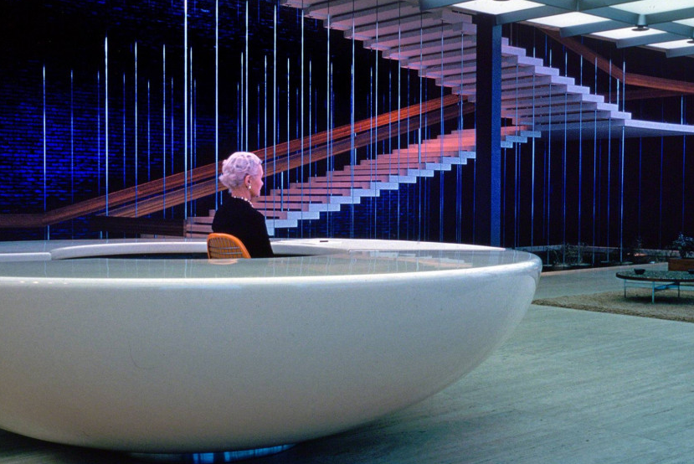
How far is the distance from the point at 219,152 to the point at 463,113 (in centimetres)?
403

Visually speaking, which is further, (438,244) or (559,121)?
(559,121)

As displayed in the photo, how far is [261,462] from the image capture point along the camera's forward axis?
10.2ft

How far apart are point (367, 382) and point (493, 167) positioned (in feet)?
28.5

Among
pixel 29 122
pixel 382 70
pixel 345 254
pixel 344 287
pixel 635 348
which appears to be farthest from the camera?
pixel 382 70

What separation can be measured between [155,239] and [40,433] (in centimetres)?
198

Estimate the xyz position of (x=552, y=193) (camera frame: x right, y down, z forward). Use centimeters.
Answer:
(350, -65, 1388)

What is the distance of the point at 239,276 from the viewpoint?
2462 mm

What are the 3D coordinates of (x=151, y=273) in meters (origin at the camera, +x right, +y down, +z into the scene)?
(-0.59, 0.13, 2.52)

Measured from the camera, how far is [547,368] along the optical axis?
4.96 m

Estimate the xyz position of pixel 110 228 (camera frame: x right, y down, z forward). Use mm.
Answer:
(-2703, -45, 9533)

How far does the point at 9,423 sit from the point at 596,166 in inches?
525

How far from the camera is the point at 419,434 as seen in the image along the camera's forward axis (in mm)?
3513

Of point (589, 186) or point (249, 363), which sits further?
point (589, 186)

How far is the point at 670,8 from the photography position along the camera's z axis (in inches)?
406

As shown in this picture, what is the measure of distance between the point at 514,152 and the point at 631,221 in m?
3.84

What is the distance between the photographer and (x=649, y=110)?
15688mm

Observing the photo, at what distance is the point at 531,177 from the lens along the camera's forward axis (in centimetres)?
1375

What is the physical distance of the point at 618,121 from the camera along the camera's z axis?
1327 cm

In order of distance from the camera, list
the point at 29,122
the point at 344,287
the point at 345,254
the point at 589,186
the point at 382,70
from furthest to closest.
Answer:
the point at 589,186, the point at 382,70, the point at 29,122, the point at 345,254, the point at 344,287

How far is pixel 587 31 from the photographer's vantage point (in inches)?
450

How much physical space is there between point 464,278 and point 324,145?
922 centimetres

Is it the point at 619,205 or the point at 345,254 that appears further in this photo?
the point at 619,205
